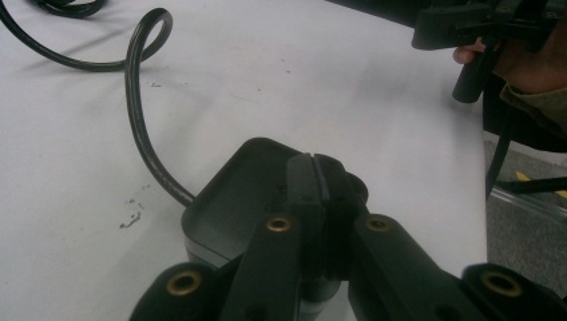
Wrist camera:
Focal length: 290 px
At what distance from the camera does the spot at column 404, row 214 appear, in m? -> approximately 0.194 m
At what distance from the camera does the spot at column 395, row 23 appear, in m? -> approximately 0.433 m
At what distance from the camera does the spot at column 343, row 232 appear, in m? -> approximately 0.079 m
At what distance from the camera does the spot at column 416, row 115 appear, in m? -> approximately 0.276 m
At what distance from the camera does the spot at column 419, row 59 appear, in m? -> approximately 0.363 m
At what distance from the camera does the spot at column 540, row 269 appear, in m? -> approximately 0.848 m
